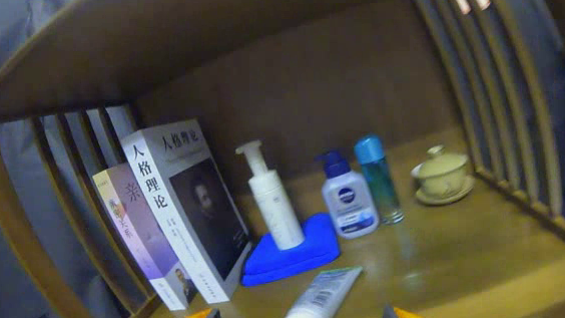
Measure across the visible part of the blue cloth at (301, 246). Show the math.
Actual size ~ 13.8 cm
Edge pixels: (243, 269), (334, 233)
Size in the image = sqrt((334 - 243)**2 + (269 - 233)**2) = 98 px
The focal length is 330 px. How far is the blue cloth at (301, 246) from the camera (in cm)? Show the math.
Depth = focal length * actual size / size in the image = 330 * 13.8 / 98 = 46.5 cm
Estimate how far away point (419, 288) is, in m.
0.301
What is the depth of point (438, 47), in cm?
42.8
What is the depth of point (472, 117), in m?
0.438
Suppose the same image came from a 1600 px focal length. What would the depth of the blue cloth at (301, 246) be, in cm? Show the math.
Depth = focal length * actual size / size in the image = 1600 * 13.8 / 98 = 225.3 cm
